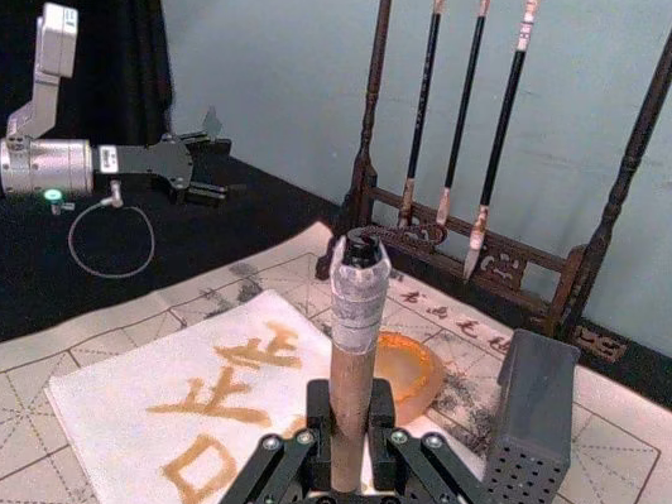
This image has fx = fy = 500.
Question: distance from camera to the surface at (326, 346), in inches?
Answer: 18.6 inches

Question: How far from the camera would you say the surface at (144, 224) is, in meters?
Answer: 0.675 meters

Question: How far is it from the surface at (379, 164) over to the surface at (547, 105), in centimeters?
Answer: 24.8 centimeters

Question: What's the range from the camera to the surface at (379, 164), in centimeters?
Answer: 70.7 centimeters

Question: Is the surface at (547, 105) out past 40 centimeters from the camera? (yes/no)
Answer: yes

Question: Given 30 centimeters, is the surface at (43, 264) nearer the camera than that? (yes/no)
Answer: no

